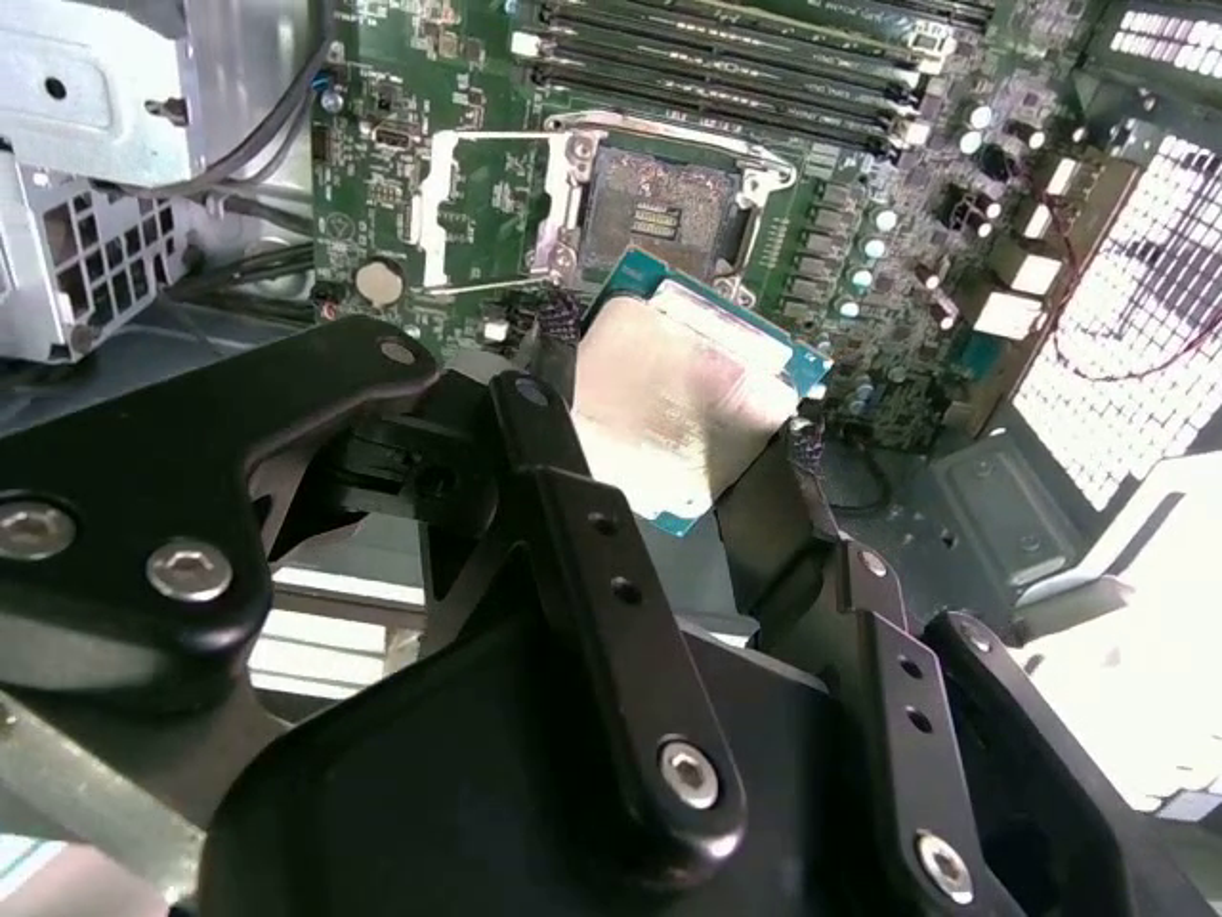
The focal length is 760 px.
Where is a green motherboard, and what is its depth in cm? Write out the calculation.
Location: (804, 153)
Edge pixels: (317, 225), (1007, 225)
Size in pixels = 1007 - 317 = 690 px
Physical size: about 29.0 cm
Distance = focal length * physical size / size in pixels = 760 * 29.0 / 690 = 31.9 cm
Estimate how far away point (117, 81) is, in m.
0.216
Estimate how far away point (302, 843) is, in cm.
5.1
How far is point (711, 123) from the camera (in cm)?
29.4
